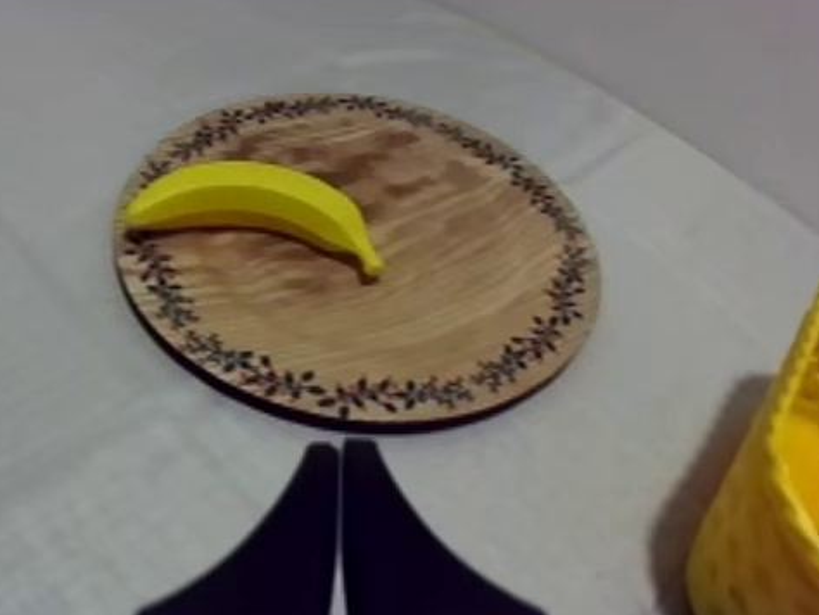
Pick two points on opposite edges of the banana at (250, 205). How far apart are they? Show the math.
True size ≈ 12.8 cm
Edge pixels: (148, 185), (365, 229)
Size in the image = √((365 − 148)² + (229 − 185)²) = 221 px
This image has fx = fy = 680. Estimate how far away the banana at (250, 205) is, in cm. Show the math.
Depth = focal length × true size ÷ size in the image = 680 × 12.8 ÷ 221 = 39.4 cm
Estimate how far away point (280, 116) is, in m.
0.48
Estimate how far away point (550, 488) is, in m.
0.31
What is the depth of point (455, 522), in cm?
29.2
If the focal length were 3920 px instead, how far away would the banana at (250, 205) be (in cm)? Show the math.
Depth = focal length × true size ÷ size in the image = 3920 × 12.8 ÷ 221 = 227.0 cm
